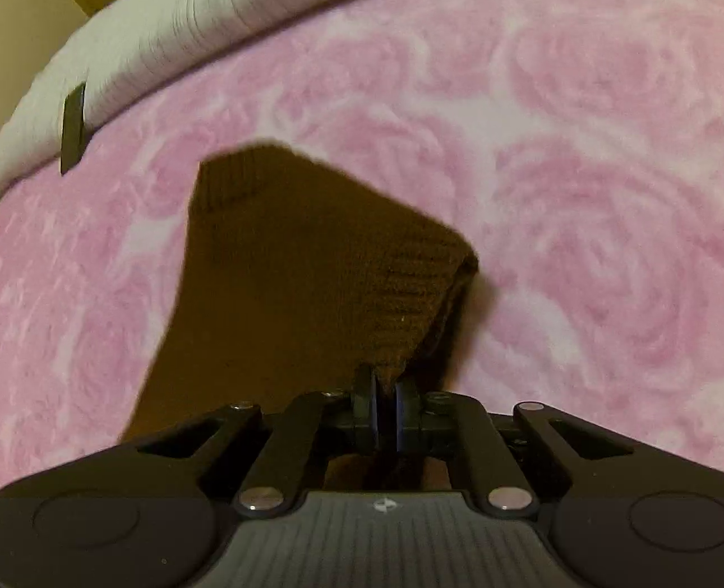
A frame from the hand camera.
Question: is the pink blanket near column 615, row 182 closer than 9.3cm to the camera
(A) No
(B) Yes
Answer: (A)

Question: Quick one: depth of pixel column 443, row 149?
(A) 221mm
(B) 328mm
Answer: (A)

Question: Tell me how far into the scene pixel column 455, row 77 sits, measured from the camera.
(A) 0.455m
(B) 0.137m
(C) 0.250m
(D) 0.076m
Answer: (C)

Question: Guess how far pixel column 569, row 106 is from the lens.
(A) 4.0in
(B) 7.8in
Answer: (B)

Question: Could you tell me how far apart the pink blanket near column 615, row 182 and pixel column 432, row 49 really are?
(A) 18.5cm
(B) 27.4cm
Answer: (A)

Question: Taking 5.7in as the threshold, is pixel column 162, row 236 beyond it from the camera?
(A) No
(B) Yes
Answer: (B)

